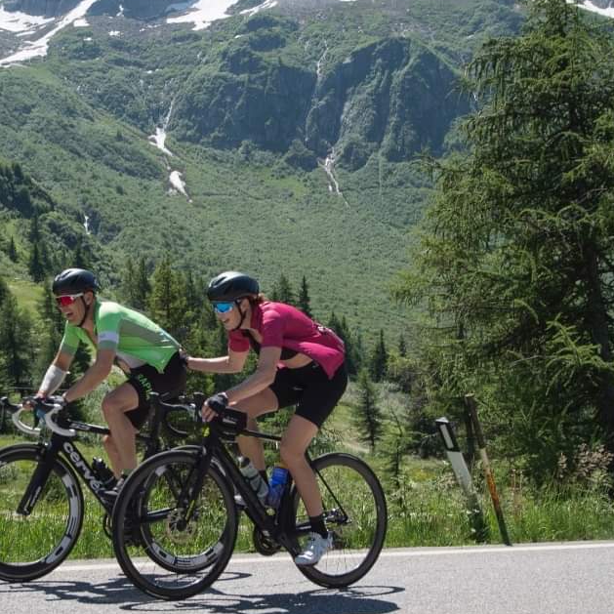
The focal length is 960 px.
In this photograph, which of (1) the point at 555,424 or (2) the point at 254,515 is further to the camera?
(1) the point at 555,424

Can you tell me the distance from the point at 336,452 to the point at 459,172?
38.4 feet

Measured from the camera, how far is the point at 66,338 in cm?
765

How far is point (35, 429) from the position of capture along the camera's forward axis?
7146mm

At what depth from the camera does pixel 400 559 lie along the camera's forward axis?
8661 millimetres

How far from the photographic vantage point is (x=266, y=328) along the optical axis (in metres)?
6.92

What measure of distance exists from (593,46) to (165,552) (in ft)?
47.5

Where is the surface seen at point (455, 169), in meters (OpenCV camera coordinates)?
(2.83, -2.64, 18.56)

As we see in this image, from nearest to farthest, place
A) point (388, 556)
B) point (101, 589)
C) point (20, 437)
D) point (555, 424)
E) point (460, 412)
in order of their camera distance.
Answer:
1. point (101, 589)
2. point (388, 556)
3. point (555, 424)
4. point (460, 412)
5. point (20, 437)

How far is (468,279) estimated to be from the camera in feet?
58.1

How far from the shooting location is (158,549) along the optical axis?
22.1 ft

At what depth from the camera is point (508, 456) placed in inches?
710

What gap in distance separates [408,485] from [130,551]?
5.42 meters

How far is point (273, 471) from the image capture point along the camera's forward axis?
24.1ft

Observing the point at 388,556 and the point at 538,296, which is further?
the point at 538,296

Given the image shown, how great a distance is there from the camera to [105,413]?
7546 millimetres

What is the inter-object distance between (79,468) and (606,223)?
38.7ft

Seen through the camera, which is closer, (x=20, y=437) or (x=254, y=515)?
(x=254, y=515)

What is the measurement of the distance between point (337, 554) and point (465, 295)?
11.0 m

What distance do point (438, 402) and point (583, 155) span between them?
11.8m

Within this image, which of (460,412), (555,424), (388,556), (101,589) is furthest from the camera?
(460,412)

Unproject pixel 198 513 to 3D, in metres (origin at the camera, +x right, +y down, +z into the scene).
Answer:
(-0.77, 1.45, 6.85)

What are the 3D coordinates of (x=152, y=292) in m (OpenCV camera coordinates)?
(-8.52, -0.80, 52.81)
